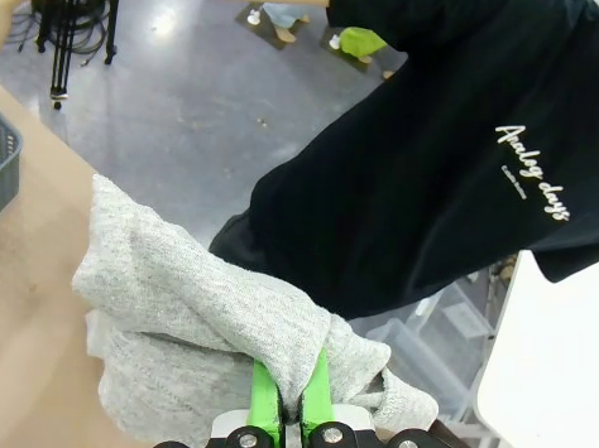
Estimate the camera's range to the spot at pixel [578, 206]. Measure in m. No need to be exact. 0.5 m
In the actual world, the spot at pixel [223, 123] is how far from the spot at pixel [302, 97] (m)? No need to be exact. 0.5 m
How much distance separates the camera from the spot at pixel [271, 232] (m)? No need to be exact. 0.8 m
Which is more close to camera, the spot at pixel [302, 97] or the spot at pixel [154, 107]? the spot at pixel [154, 107]
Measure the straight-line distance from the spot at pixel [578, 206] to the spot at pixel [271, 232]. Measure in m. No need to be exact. 0.5 m
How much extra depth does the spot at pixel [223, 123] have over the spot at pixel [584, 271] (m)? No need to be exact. 0.6 m
